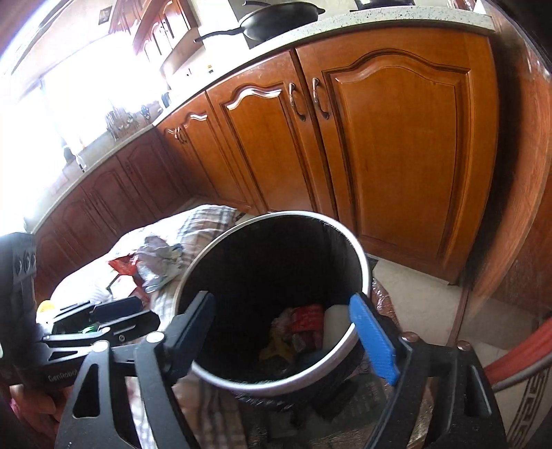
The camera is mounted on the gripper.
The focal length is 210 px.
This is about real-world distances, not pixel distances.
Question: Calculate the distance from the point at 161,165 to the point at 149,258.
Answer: 1517 mm

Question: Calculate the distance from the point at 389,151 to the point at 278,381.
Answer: 504 mm

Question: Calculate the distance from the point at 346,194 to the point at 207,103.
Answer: 665 mm

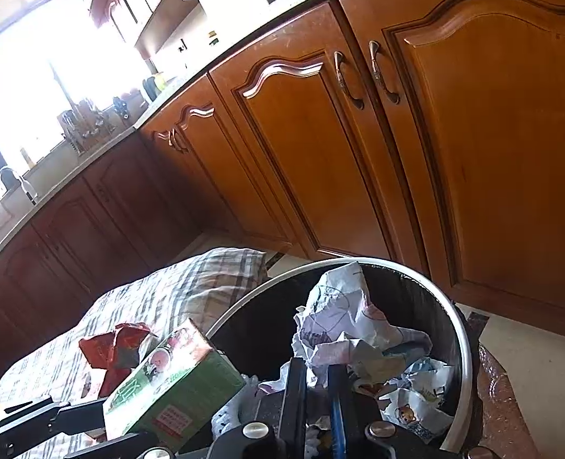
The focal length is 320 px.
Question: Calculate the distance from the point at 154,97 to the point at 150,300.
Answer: 1578 mm

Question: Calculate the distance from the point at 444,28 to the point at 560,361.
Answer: 663 mm

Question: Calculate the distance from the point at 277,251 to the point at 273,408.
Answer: 1136 mm

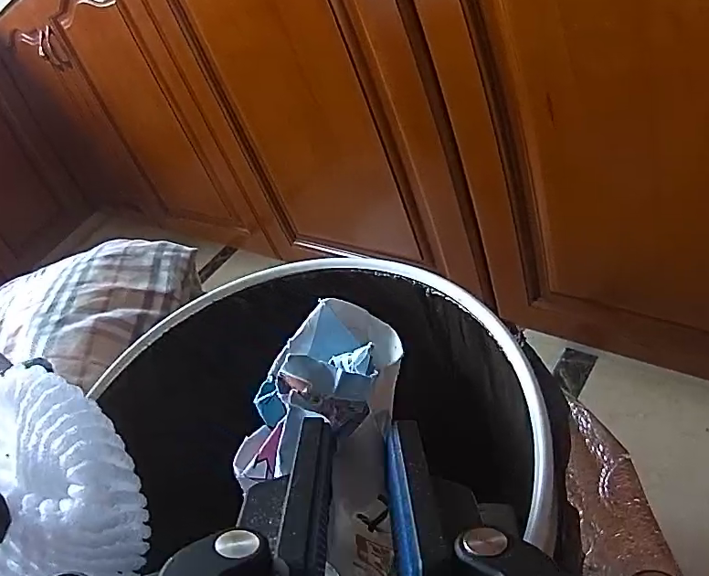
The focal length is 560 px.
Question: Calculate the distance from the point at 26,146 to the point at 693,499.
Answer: 1761 mm

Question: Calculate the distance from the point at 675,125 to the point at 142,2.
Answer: 755 mm

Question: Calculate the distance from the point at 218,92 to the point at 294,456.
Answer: 800 mm

